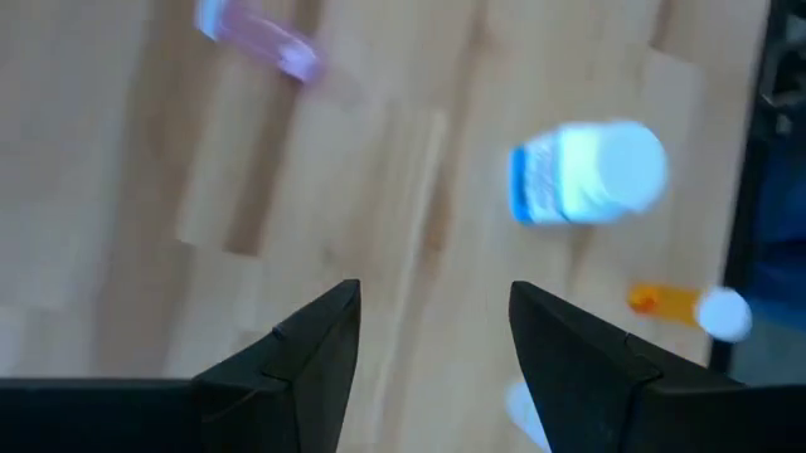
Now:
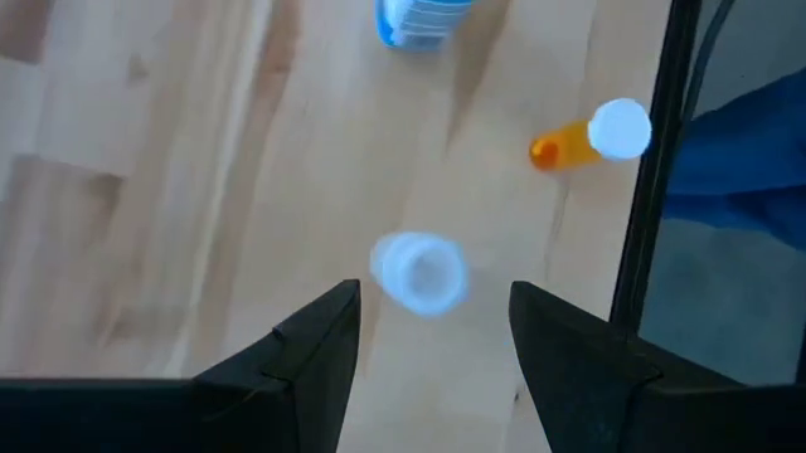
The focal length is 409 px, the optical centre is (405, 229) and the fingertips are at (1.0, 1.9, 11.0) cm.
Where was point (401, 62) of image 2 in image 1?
[531, 234]
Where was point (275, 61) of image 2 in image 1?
[433, 240]
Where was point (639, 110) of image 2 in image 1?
[737, 297]
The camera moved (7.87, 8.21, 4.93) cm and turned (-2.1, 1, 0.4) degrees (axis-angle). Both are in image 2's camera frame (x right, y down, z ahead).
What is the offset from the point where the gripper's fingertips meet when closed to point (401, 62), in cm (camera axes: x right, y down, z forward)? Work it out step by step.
Same point in image 1: (531, 234)
Lens distortion: small
Without the rotation = (531, 234) rotated by (2.1, -1, -0.4) degrees = (523, 218)
Disparity in y = 218 − 62 = 156 px
Pixels from centre = 218 − 229 = -11 px
Depth = (focal length × move down − pixels from centre × move ahead) / disparity = (409 × 8.21 − (-11) × 4.93) / 156 = (3357.89 − (-54.23)) / 156 = 3412.12 / 156 = 21.9 cm
Right of the camera = (x − centre x) × depth / focal length = (401 − 405) × 21.9 / 409 = -0.2 cm
Down from the camera = (y − centre y) × depth / focal length = (62 − 229) × 21.9 / 409 = -8.9 cm
From the fingertips = (right, down, depth) − fingertips = (-0.2, -8.9, 21.9) − (1.0, 1.9, 11.0) = (-1.2, -10.8, 10.9) cm
If I closed now, would that point be between the fingertips? no
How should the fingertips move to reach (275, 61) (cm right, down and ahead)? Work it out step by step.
Same point in image 1: (433, 240)
Lens distortion: small
Without the rotation = (433, 240) rotated by (2.1, -1, -0.4) degrees = (426, 225)
Disparity in y = 225 − 61 = 164 px
Pixels from centre = 225 − 229 = -4 px
Depth = (focal length × move down − pixels from centre × move ahead) / disparity = (409 × 8.21 − (-4) × 4.93) / 164 = (3357.89 − (-19.72)) / 164 = 3377.61 / 164 = 20.6 cm
Right of the camera = (x − centre x) × depth / focal length = (275 − 405) × 20.6 / 409 = -6.5 cm
Down from the camera = (y − centre y) × depth / focal length = (61 − 229) × 20.6 / 409 = -8.5 cm
From the fingertips = (right, down, depth) − fingertips = (-6.5, -8.5, 20.6) − (1.0, 1.9, 11.0) = (-7.5, -10.4, 9.6) cm
If I closed now, would that point be between the fingertips? no
